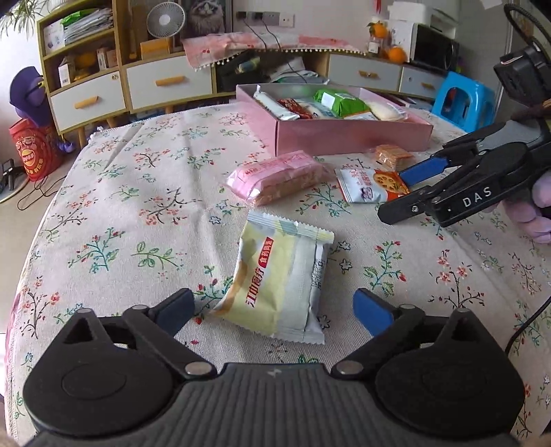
Operator: If you stood opposite the camera facing the lens, which side is the orange-white cookie packet at (372,184) on, right or left?
Robot: left
Operator: If your eyes travel down the frame, which of the pink wafer pack or the yellow-white packet at (282,279) is the final one they meet?
Robot: the yellow-white packet
Operator: Moving sideways at a steady speed, the orange-white cookie packet at (372,184) would exit the picture slowest by heading which way, right or left?
Robot: left
